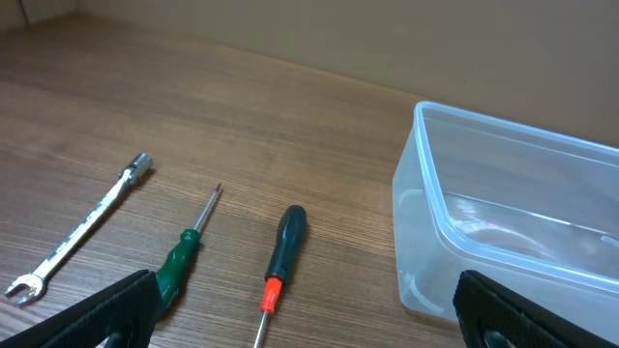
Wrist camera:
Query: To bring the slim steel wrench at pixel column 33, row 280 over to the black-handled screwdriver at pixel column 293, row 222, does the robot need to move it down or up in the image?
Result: up
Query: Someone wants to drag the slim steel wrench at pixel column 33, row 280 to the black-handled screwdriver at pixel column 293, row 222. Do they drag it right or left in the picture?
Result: right
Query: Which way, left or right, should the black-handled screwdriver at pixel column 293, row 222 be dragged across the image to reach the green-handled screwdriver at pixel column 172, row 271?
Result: left
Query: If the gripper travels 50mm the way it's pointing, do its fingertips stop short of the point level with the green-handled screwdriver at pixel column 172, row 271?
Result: yes
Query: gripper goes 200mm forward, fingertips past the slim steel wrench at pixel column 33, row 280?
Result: yes
